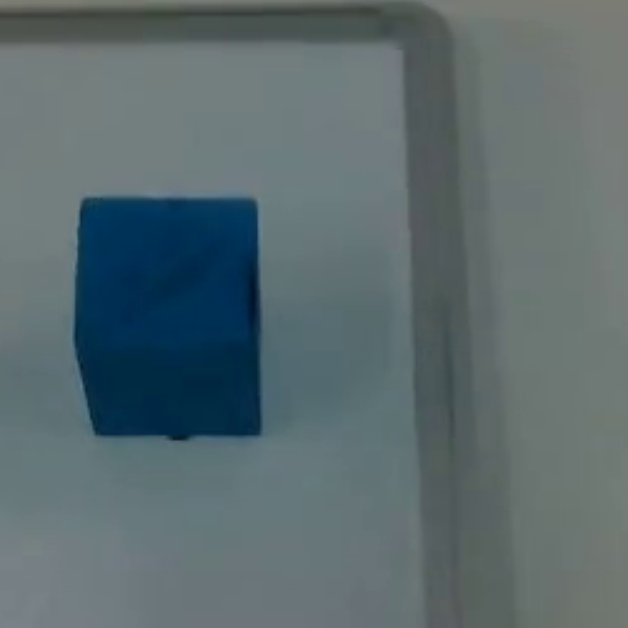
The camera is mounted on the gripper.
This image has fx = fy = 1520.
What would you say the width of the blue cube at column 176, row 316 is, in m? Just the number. 0.048
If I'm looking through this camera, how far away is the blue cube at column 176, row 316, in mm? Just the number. 398
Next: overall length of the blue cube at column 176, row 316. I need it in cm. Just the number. 6.8
